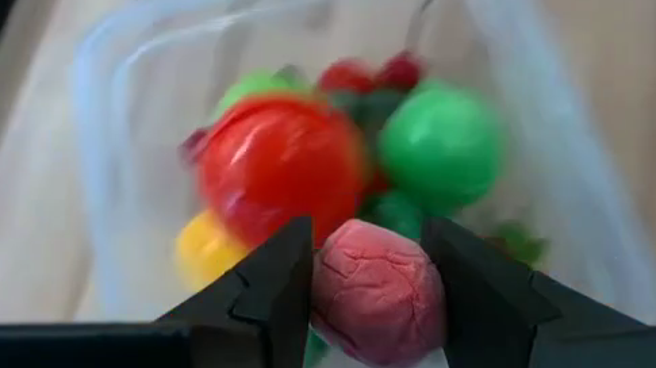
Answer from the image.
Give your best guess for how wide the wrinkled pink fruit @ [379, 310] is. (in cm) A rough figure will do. About 3 cm, judging by the image.
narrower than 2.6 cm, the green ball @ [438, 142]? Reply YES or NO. NO
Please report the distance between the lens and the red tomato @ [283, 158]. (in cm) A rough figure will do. Looks like 14 cm.
